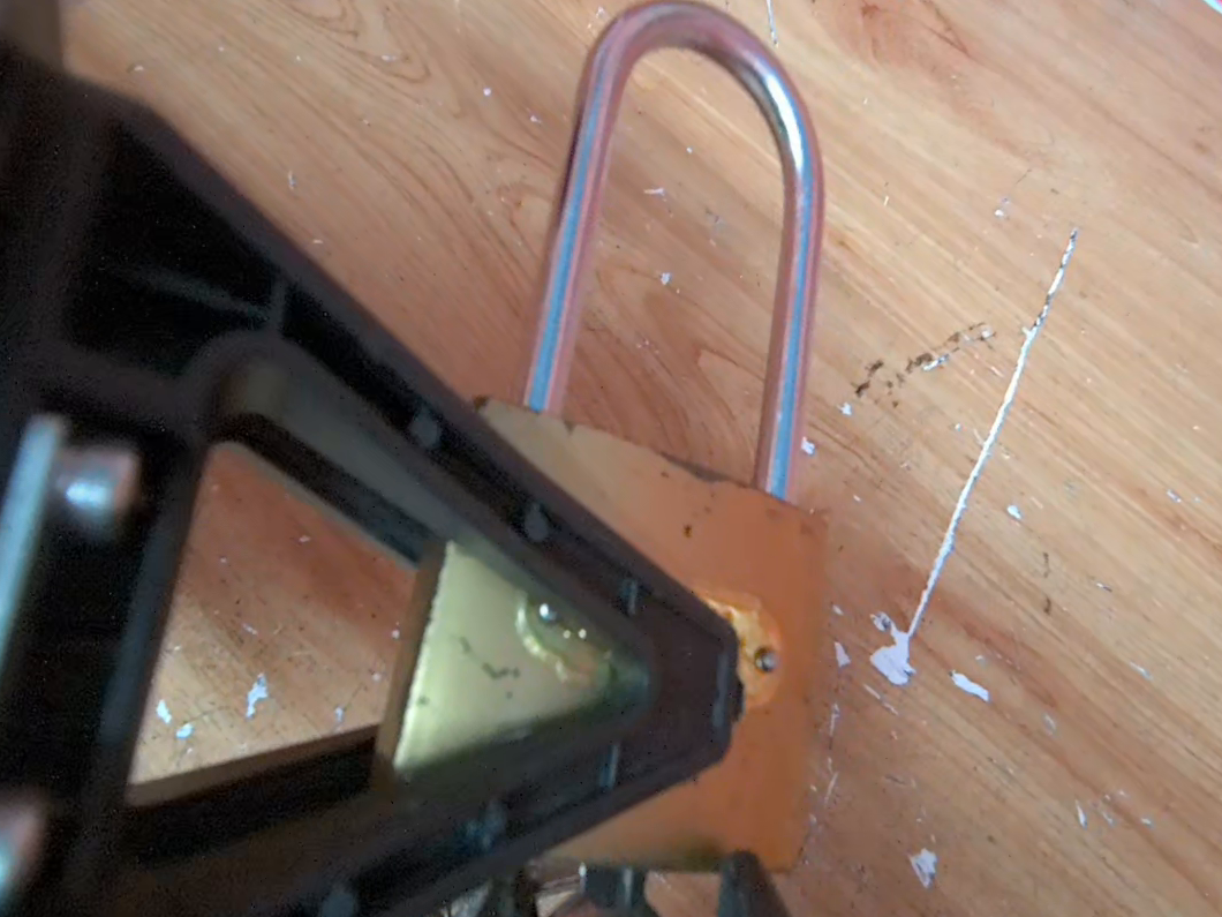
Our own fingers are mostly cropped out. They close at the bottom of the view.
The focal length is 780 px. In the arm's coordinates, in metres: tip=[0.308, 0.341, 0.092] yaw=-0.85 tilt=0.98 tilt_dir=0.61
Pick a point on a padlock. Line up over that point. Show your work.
Padlock: at (734, 542)
Spot straight below the gripper: (618, 896)
Offset right in the image ≈ 0.013 m
Offset up in the image ≈ 0.038 m
Image right, in the arm's axes = (cos(yaw), sin(yaw)) = (cos(-0.85), sin(-0.85)) = (0.660, -0.751)
Image up, in the arm's axes = (-sin(yaw), cos(yaw)) = (0.751, 0.660)
Move = offset right × image right + offset up × image up = 0.013 × (0.660, -0.751) + 0.038 × (0.751, 0.660) = (0.037, 0.015) m
Goal = tip + move = (0.308, 0.341) + (0.037, 0.015) = (0.345, 0.356) m
Distance to move = √(0.037² + 0.015²) = 0.040 m
Already lined up (within 0.02 m)? 0.040 ≥ 0.02, so no
